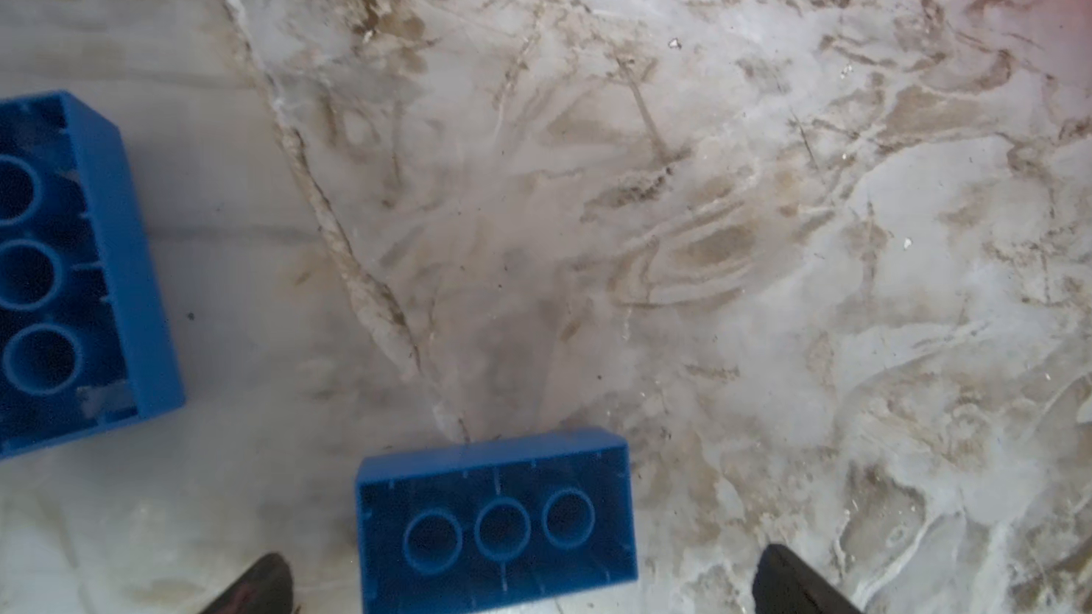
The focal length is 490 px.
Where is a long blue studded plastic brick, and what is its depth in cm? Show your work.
Pixel: (493, 525)
Edge pixels: (359, 547), (632, 511)
Span in pixels = √((632 - 359)² + (547 - 511)²) = 275 px
True span ≈ 6.4 cm
Distance = focal length · true span / span in pixels = 490 · 6.4 / 275 = 11.4 cm
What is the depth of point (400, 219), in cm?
13.3
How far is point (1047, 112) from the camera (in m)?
0.19
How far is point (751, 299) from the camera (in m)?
0.16
